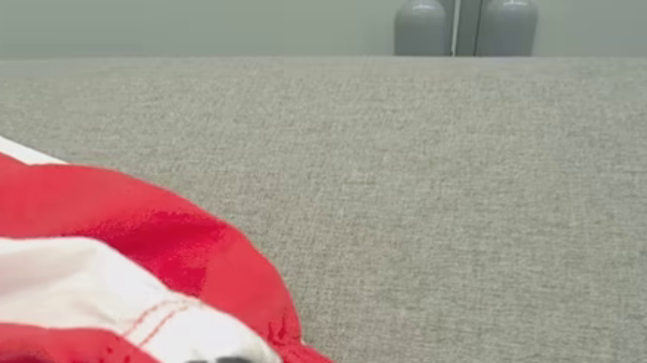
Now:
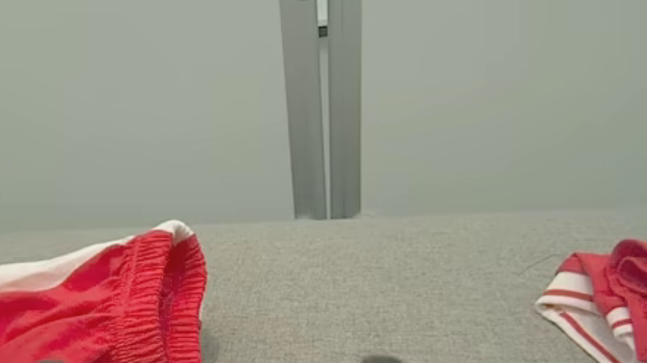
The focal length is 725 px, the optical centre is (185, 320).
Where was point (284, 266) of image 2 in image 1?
[388, 205]
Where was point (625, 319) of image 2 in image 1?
out of view
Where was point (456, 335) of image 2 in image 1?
out of view
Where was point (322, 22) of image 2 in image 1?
out of view
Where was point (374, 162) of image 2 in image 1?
out of view
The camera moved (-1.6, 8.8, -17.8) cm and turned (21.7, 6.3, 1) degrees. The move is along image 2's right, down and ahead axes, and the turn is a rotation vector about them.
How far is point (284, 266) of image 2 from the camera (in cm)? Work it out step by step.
Same point in image 1: (388, 205)
Lens distortion: small
Corrected for the turn = (388, 205) rotated by (-21.7, -6.3, -1) degrees = (306, 480)
Shift in y = 480 - 266 = 214 px
Pixels from centre = 480 - 320 = 160 px
Depth = (focal length * move down - pixels from centre * move ahead) / shift = (725 * 8.8 - 160 * (-17.8)) / 214 = (6380 - (-2848)) / 214 = 9228 / 214 = 43.1 cm
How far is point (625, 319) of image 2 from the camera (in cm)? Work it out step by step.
Same point in image 1: out of view, so can't triangulate
Estimated depth: about 30.5 cm
